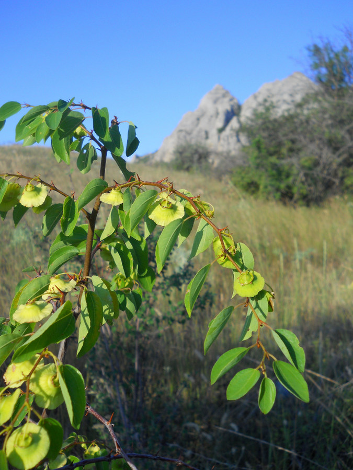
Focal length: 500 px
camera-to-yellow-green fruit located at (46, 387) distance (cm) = 27.0
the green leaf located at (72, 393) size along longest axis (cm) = 3.4
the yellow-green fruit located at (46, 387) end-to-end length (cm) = 2.3
